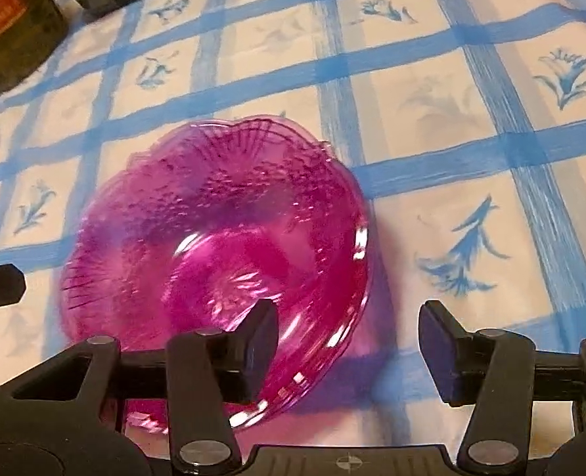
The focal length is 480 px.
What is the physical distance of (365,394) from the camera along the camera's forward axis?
9.63 inches

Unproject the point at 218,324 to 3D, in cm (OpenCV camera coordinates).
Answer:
(-4.4, 5.1, 28.5)

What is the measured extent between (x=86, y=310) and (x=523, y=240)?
257 mm

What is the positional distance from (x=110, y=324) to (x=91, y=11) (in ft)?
1.524

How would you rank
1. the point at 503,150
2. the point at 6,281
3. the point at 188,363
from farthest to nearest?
the point at 503,150
the point at 6,281
the point at 188,363

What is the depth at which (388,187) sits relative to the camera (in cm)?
30.0

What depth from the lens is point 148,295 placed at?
0.299 metres

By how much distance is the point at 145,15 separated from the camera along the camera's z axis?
0.512m

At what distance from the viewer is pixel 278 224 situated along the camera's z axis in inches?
11.52

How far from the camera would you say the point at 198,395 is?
7.6 centimetres

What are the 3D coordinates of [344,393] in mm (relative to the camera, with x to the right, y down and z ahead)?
(26, 82, 248)

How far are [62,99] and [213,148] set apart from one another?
28.3cm

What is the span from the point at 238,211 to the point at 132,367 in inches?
8.71

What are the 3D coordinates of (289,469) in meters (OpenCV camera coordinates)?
(-0.001, 0.030, 0.058)

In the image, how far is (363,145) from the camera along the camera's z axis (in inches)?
12.70

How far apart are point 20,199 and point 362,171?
325 mm

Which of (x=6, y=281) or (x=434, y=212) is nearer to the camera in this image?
(x=6, y=281)

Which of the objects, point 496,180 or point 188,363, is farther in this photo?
point 496,180

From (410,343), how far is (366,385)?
32mm

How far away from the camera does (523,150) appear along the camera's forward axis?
28.1 cm

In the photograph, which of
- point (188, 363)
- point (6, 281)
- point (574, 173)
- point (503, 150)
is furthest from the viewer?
point (503, 150)

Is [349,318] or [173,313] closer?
[349,318]

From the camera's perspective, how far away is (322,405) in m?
0.249
